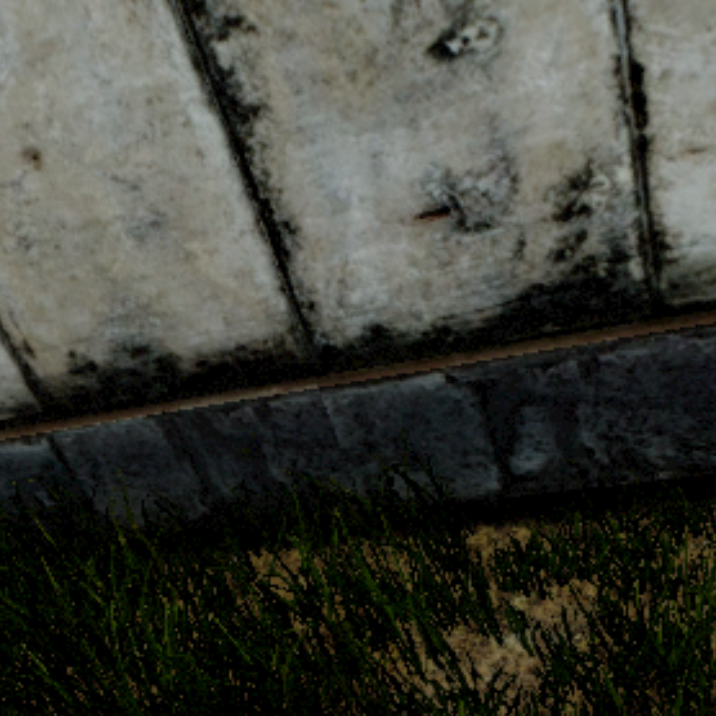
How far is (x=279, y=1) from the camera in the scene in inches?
97.7

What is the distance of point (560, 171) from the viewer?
2.61 meters

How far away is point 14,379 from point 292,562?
1410 mm

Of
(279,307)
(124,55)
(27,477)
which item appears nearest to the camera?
(124,55)

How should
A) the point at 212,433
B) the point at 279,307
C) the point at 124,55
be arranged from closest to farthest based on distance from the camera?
the point at 124,55 → the point at 279,307 → the point at 212,433

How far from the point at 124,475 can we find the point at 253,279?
117 cm

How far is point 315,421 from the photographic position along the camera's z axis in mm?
3237

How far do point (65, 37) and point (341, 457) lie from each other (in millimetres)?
1783

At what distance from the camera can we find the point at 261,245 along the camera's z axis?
292cm

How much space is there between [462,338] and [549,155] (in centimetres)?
71

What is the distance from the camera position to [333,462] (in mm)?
3332

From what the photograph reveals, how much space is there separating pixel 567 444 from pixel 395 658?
102 centimetres

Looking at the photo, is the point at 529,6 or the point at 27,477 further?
the point at 27,477

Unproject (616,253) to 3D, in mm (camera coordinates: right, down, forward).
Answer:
(843, -336, 2716)

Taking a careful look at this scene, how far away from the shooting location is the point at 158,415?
3.36 metres

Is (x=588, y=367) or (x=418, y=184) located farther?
(x=588, y=367)

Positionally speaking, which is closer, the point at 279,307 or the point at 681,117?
the point at 681,117

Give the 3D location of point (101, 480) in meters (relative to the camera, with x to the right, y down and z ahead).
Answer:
(-1.13, 0.55, 3.61)

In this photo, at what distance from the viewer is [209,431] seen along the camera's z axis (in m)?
3.35

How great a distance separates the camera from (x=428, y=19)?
8.01 feet

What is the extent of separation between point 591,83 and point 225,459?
199cm

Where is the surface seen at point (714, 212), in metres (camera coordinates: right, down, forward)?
(1.11, -0.45, 2.59)

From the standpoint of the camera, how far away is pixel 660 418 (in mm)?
2970
